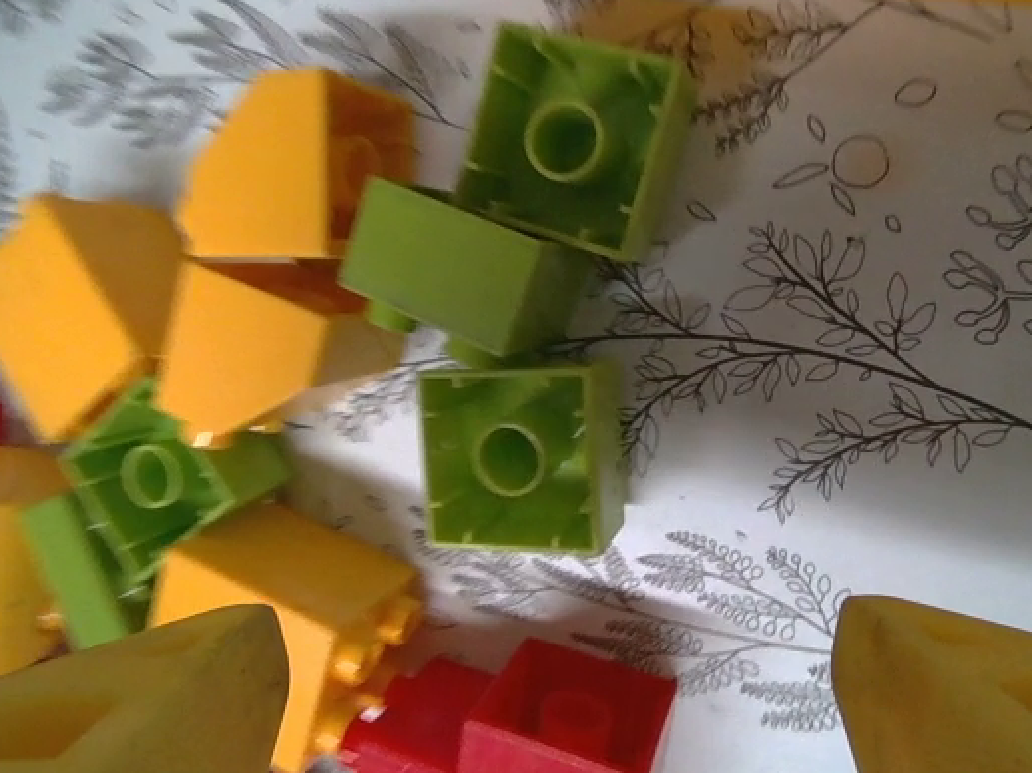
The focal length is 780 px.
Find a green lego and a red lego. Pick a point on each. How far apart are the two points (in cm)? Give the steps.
Green lego: at (515, 455), depth ≈ 13.8 cm
Red lego: at (564, 738), depth ≈ 13.1 cm
Difference in the image plane ≈ 4.8 cm
Depth difference = 13.8 - 13.1 = 0.7 cm
Distance = √(difference in the image plane² + depth difference²) = √(4.8² + 0.7²) = 4.9 cm
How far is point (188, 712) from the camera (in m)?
0.07
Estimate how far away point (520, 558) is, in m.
0.16
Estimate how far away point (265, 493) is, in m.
0.16
